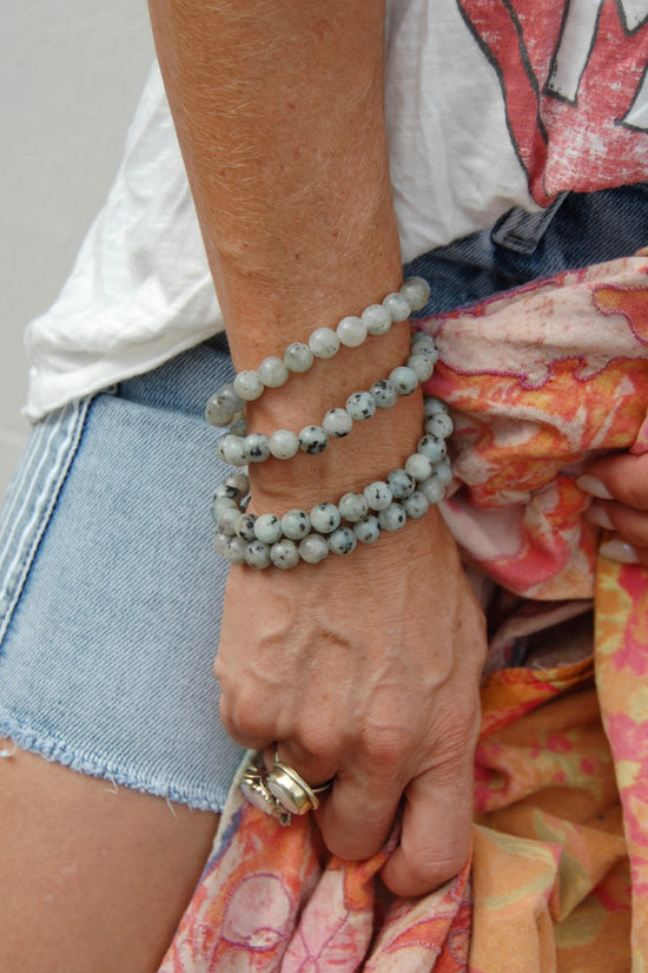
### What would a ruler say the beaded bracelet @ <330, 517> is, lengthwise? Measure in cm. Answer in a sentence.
The true length of the beaded bracelet @ <330, 517>, not its pixel size, is 7.2 centimetres.

